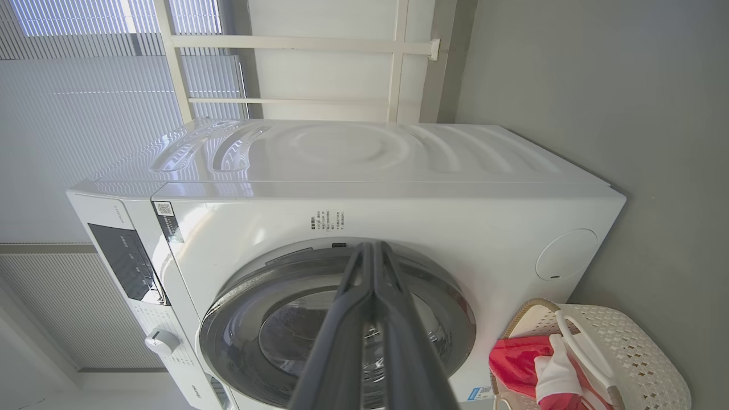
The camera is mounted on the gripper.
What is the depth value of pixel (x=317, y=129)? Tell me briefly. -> Around 24.9 inches.
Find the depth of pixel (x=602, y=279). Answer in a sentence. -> The camera is 17.2 inches from pixel (x=602, y=279).
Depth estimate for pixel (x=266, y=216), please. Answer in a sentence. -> I'd estimate 14.0 inches.
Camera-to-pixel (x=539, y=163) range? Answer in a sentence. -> Its depth is about 19.2 inches.
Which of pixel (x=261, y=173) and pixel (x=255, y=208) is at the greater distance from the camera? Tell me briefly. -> Pixel (x=261, y=173), I'd say.
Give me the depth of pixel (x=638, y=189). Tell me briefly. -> 14.9 inches, roughly.
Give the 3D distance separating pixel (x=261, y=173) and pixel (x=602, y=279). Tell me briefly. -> About 22.4 inches.
